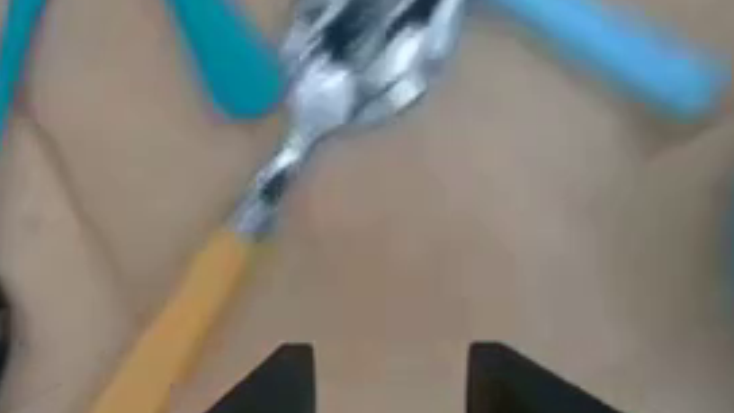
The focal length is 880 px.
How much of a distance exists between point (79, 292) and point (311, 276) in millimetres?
64

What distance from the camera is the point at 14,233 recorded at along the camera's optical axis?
236 millimetres

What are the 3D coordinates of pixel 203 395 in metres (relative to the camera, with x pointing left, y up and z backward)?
(0.045, -0.052, -0.239)

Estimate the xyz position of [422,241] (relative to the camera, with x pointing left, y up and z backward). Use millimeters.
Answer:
(-14, -10, -238)

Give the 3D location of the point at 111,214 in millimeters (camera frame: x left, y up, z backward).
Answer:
(70, -2, -236)

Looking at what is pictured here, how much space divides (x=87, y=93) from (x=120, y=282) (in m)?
0.052

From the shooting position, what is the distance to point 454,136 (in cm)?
23.7

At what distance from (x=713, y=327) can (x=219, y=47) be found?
0.151 meters

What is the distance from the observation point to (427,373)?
0.239 m

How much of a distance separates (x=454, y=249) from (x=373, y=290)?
0.080 feet

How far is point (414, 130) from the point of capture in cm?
23.7

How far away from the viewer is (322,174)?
23.7cm

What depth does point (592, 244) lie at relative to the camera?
23.8 centimetres

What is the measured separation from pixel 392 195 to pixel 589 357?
0.225 ft

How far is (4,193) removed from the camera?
0.236 m

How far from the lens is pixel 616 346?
239mm

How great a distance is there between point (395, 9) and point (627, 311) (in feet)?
0.333

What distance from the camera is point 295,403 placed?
3.41 inches
